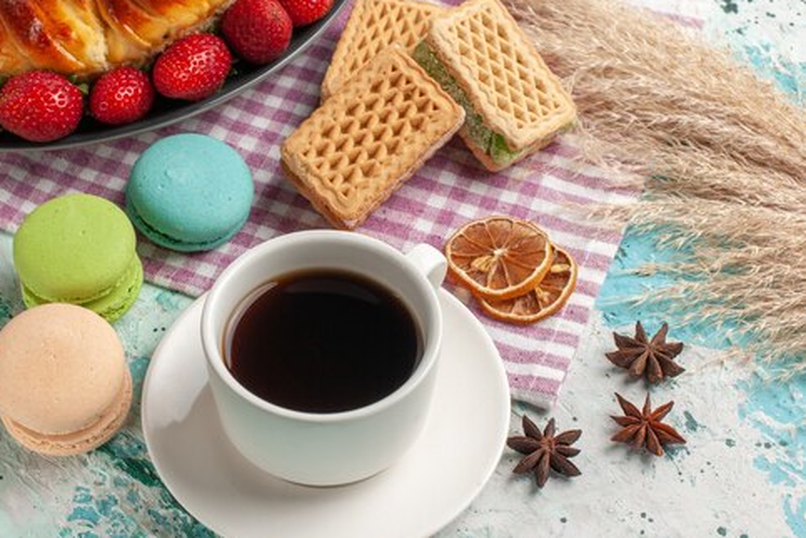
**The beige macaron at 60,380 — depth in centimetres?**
64

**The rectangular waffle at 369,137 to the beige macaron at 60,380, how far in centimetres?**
19

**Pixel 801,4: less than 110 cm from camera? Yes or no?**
yes

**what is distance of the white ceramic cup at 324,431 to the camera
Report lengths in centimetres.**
58

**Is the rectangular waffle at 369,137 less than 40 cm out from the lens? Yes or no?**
no

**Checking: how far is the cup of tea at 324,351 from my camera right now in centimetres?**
61

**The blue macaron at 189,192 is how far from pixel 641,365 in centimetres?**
20

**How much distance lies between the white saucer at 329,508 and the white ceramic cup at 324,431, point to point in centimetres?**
6

